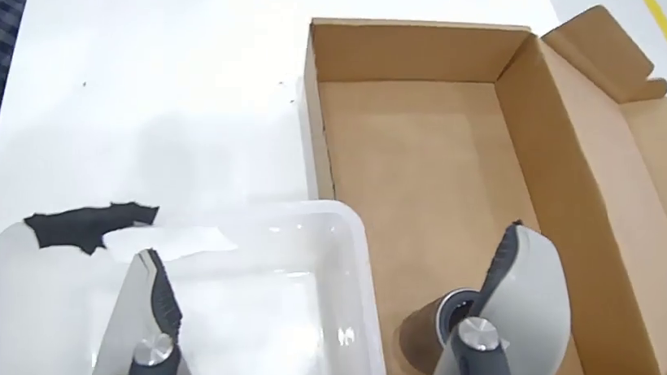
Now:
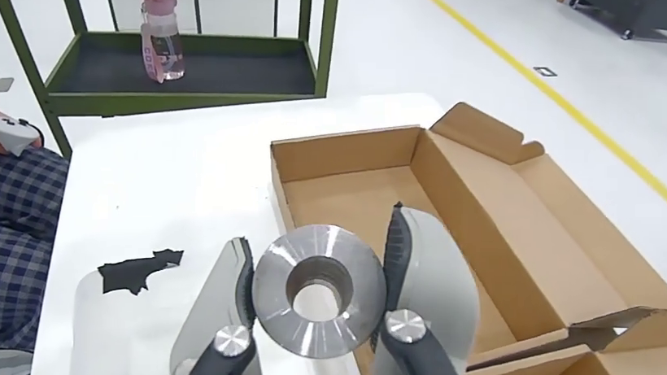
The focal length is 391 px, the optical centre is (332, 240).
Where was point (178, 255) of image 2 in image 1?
[150, 211]
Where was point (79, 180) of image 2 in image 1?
[38, 33]
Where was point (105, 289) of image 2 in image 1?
[41, 243]
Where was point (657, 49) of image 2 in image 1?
out of view
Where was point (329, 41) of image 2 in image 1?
out of view
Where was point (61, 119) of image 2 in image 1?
out of view
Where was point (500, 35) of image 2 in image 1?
out of view
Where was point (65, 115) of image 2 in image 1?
out of view
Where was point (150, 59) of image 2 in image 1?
out of view
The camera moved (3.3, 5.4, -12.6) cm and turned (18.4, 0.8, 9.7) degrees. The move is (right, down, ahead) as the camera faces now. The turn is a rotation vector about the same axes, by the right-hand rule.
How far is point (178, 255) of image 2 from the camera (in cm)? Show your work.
In image 1: (150, 211)
Lens distortion: small
With the camera's turn undone = (150, 211) rotated by (-18.4, -0.8, -9.7) degrees = (144, 372)
Disparity in y = 372 - 255 = 117 px
Pixels from centre = 372 - 240 = 132 px
Depth = (focal length * move down - pixels from centre * move ahead) / disparity = (391 * 5.4 - 132 * (-12.6)) / 117 = (2111.4 - (-1663.2)) / 117 = 3774.6 / 117 = 32.3 cm
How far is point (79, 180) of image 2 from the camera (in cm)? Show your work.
In image 1: (38, 33)
Lens distortion: too large to triangulate
Depth by eye ~ 50.8 cm
